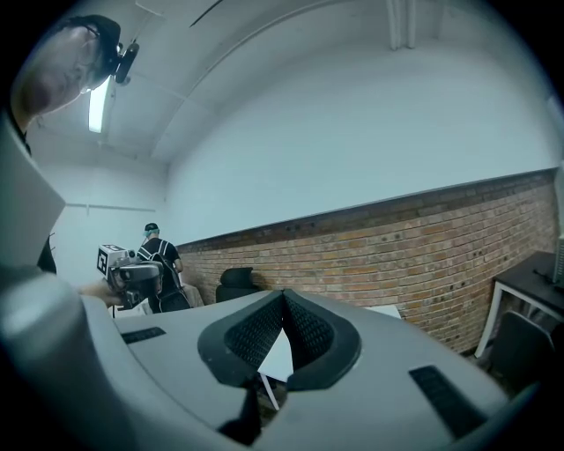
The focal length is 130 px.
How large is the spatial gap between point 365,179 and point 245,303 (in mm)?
812

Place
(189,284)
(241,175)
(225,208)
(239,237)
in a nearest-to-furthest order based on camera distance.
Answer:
(241,175)
(225,208)
(239,237)
(189,284)

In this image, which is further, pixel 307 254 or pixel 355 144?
pixel 307 254

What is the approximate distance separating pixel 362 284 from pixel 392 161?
0.769m

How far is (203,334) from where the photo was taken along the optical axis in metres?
0.043

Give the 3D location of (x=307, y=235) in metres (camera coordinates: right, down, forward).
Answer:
(0.187, 0.071, 0.958)

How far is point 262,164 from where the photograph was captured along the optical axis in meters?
0.983

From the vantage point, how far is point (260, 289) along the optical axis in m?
0.980

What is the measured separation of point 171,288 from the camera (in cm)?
113.0

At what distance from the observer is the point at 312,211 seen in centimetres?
79.7

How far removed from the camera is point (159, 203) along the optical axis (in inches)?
80.37

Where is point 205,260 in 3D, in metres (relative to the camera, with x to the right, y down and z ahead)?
(-1.018, 0.458, 1.603)

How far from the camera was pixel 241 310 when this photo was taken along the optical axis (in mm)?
65

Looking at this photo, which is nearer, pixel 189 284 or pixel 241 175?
pixel 241 175

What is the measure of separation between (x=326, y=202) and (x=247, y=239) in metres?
0.810

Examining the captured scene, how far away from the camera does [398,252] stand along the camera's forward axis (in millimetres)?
664

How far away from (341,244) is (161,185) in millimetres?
3245
